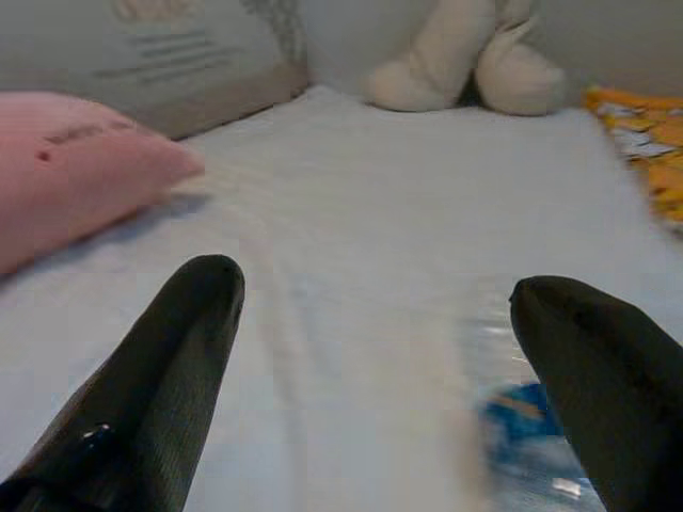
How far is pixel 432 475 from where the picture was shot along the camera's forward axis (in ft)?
0.771

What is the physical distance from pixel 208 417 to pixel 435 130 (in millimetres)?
816

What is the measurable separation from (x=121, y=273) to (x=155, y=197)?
0.182 meters

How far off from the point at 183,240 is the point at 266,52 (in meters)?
0.736

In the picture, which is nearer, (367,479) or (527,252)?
(367,479)

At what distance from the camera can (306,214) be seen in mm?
522

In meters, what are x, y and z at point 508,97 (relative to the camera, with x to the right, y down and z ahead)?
(0.358, -0.335, 0.922)

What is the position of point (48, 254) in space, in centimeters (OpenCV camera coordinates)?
(-29.5, 0.0, 43.5)

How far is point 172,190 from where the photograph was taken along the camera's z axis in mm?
592

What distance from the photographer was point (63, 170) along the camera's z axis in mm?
411

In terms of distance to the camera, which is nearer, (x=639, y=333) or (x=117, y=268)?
(x=639, y=333)

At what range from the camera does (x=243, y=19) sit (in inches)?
37.94

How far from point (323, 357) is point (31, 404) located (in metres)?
0.190

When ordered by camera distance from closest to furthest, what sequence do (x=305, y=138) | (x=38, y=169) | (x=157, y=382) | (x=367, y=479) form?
(x=157, y=382) < (x=367, y=479) < (x=38, y=169) < (x=305, y=138)

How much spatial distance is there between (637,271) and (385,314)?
0.251 meters

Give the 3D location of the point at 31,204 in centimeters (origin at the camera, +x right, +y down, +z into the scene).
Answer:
(-28.1, -4.5, 39.1)

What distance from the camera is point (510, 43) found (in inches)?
36.32

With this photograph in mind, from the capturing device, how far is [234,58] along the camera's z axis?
92.7 centimetres

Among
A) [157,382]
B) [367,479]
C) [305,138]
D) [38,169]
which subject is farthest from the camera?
[305,138]

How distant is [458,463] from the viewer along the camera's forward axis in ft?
0.784

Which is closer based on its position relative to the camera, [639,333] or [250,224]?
[639,333]

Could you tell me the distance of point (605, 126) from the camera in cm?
83.0

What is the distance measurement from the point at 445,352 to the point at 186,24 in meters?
0.811
